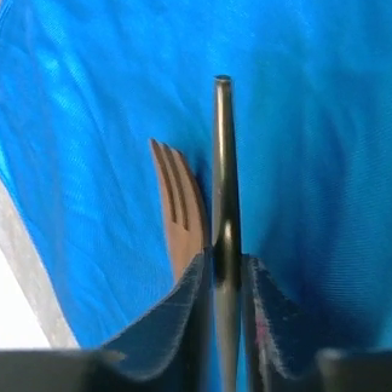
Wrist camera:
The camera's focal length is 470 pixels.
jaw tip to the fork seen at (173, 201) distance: 3.5 cm
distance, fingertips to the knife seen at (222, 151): 4.1 cm
